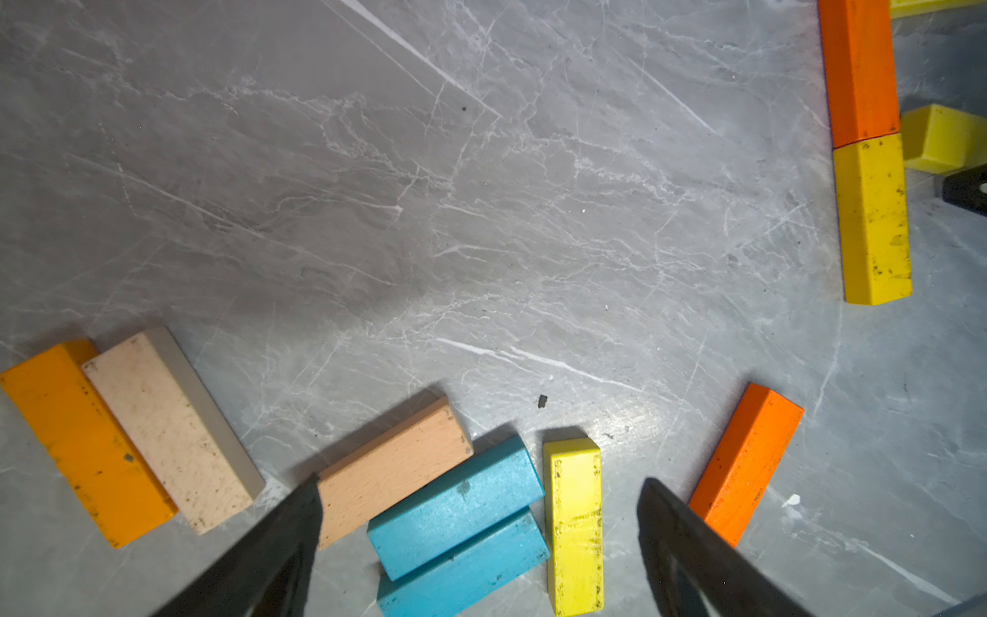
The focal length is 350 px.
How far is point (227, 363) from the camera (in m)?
0.171
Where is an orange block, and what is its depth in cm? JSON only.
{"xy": [766, 418], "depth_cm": 20.2}
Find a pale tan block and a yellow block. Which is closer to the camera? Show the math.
Pale tan block: at (145, 380), depth ≈ 15.3 cm
Yellow block: at (573, 461), depth ≈ 18.6 cm
Depths: 15.3 < 18.6
Closer to the camera: pale tan block
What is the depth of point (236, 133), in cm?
16.4
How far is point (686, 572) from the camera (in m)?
0.075
